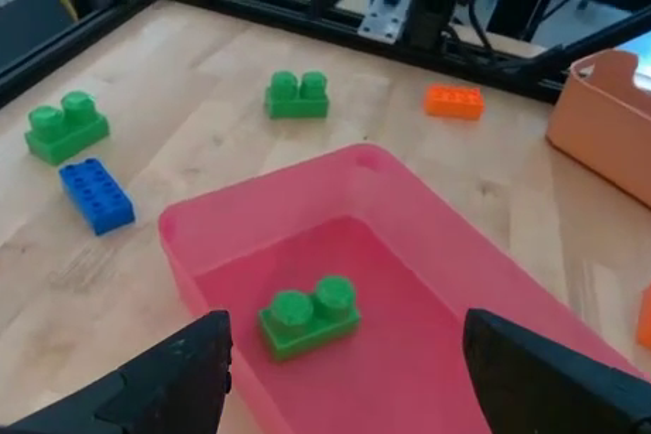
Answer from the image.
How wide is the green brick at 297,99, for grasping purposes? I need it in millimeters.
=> Best guess: 38 mm.
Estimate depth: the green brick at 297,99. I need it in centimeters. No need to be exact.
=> Around 47 cm.
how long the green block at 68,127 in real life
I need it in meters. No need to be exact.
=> 0.06 m or so.
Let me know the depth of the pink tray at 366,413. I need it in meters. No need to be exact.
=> 0.28 m or so.
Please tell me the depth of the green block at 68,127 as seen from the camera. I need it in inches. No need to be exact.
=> Somewhere near 15 in.
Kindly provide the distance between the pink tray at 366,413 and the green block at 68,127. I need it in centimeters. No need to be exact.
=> It's about 33 cm.
